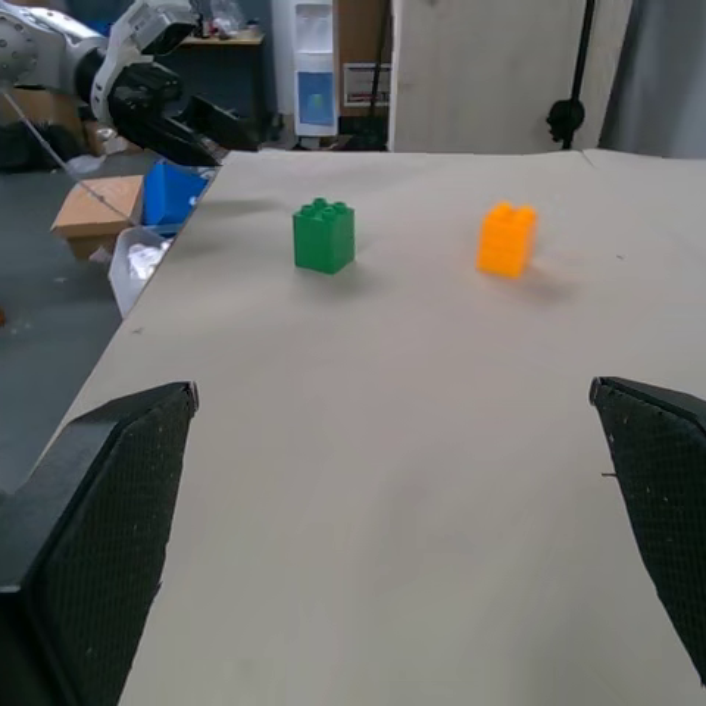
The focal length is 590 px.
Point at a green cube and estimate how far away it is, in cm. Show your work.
Position in the image: (324, 237)
Endpoints: (324, 197), (324, 272)
Span in pixels = 272 - 197 = 75 px
Actual span ≈ 4.9 cm
Depth = focal length · actual span / span in pixels = 590 · 4.9 / 75 = 38.5 cm
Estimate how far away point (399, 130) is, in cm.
112.8
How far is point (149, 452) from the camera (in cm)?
8.1
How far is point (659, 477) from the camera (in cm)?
8.2
